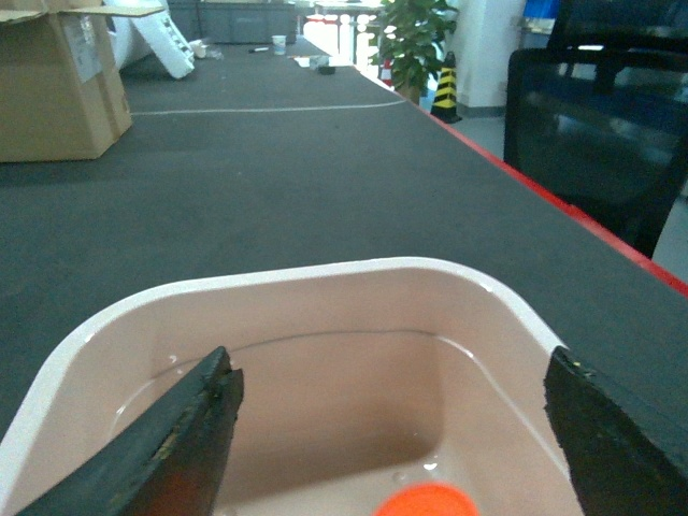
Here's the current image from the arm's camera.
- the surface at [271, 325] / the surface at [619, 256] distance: 515 mm.
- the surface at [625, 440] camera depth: 73 mm.
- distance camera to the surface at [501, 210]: 684 mm.
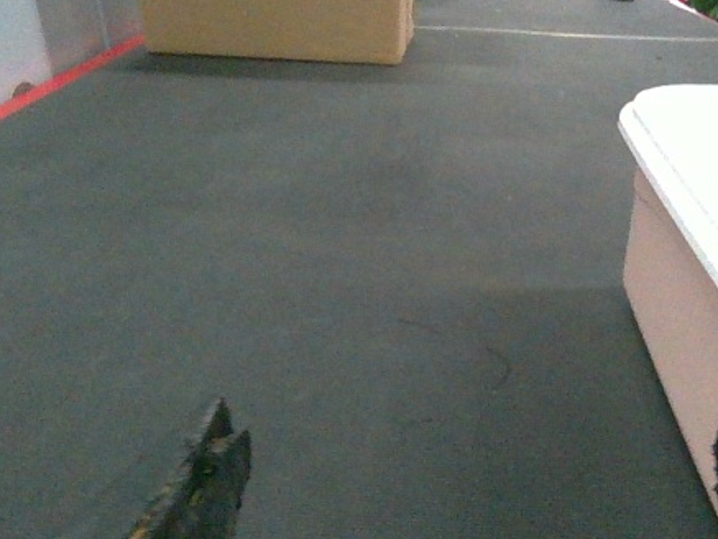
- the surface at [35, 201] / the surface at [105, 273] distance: 183 mm.
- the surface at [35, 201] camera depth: 689 mm.
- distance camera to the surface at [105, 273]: 564 mm.
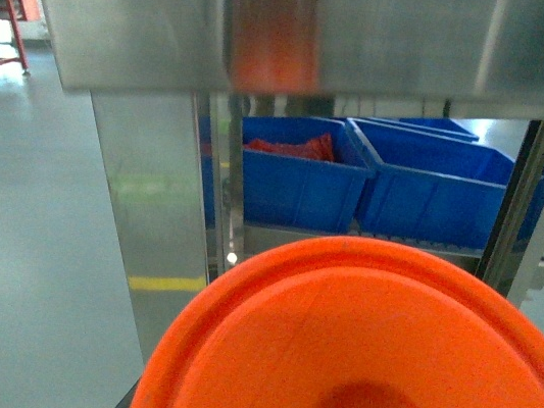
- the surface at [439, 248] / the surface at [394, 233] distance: 106 mm.
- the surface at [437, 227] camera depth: 976 mm.
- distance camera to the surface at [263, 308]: 78 mm.
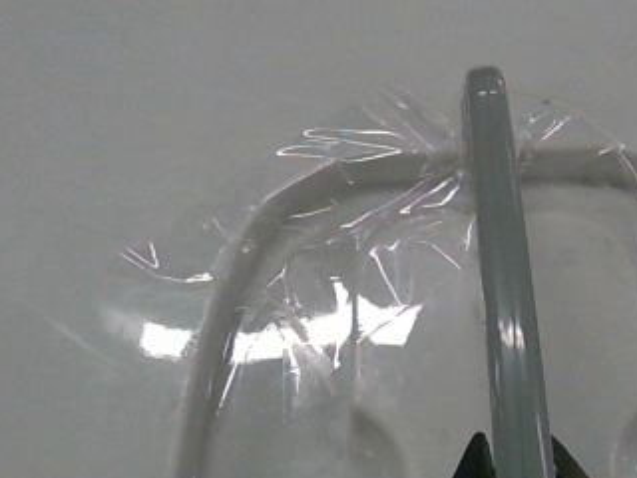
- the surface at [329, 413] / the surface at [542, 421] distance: 50 mm.
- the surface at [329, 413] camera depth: 123 mm.
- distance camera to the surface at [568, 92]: 156 mm.
